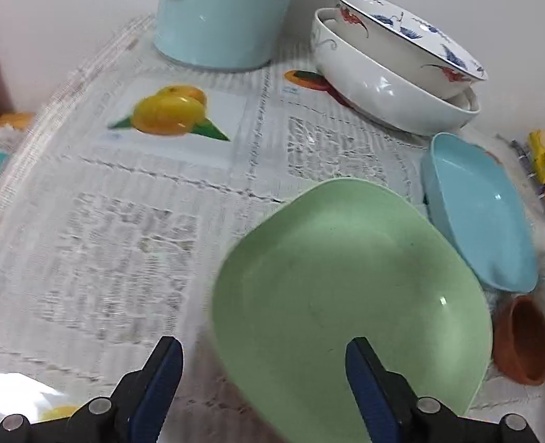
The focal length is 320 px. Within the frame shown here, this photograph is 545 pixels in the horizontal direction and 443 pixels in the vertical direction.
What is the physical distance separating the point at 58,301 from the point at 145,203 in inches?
2.86

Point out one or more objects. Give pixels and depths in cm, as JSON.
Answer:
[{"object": "green plate", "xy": [353, 316], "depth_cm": 16.2}, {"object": "blue plate", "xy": [483, 218], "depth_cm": 24.7}]

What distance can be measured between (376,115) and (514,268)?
186 millimetres

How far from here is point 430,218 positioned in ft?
0.747

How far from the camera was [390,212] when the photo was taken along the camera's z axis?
0.186 metres

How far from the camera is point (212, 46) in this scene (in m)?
0.256

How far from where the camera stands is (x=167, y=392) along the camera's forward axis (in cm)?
8.5

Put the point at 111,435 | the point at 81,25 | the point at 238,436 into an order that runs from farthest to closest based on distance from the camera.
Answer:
1. the point at 81,25
2. the point at 238,436
3. the point at 111,435

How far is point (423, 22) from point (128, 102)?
0.349m

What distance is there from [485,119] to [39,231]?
60.1 centimetres

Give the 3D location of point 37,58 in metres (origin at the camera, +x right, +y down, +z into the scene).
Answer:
(-0.360, -0.272, 0.350)

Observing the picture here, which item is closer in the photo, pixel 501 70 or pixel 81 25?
pixel 81 25

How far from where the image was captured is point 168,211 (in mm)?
173

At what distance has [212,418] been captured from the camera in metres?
0.120

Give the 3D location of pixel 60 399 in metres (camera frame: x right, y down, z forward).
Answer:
(-0.095, 0.076, 0.102)

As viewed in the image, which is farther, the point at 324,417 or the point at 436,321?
the point at 436,321

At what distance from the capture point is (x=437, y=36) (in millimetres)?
307

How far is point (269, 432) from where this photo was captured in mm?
123
